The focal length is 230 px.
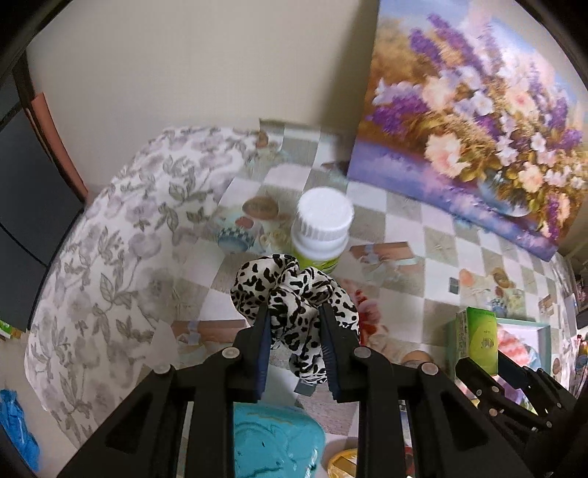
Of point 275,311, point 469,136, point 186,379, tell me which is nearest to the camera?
point 186,379

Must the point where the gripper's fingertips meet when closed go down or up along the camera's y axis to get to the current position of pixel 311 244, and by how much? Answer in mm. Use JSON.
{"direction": "up", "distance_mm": 42}

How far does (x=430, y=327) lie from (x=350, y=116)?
0.390m

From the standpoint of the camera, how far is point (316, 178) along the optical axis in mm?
356

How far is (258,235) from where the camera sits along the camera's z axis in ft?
0.976

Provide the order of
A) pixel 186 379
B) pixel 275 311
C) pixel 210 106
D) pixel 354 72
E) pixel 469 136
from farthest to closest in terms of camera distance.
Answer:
pixel 210 106
pixel 354 72
pixel 469 136
pixel 275 311
pixel 186 379

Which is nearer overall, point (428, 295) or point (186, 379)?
point (186, 379)

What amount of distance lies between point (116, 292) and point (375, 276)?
1.176ft

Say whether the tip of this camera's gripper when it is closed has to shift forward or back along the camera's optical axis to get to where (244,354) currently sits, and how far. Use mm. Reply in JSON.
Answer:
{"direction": "back", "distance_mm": 53}

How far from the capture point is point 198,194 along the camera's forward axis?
13.14 inches

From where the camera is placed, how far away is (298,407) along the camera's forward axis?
7.58 inches

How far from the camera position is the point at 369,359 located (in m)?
0.072

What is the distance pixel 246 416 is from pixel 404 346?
195 mm

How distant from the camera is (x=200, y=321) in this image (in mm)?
237

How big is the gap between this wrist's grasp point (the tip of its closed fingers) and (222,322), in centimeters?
14.1

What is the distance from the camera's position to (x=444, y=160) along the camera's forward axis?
27.9 cm

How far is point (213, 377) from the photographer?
0.210 feet

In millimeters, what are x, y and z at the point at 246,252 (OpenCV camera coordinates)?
(-60, 0, 284)

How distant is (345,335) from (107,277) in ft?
1.135

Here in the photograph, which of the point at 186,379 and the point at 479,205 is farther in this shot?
the point at 479,205

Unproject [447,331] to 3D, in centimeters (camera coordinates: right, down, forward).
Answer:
(20.3, 10.4, 23.3)

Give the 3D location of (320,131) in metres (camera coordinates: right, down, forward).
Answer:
(0.048, -0.215, 0.355)

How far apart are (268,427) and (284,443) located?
0.65 inches

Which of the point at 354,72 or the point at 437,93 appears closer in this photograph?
the point at 437,93

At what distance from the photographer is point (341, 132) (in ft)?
1.131

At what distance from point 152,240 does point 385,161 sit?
0.378 m

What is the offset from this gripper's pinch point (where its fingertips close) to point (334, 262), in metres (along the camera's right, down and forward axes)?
(0.045, -0.024, 0.105)
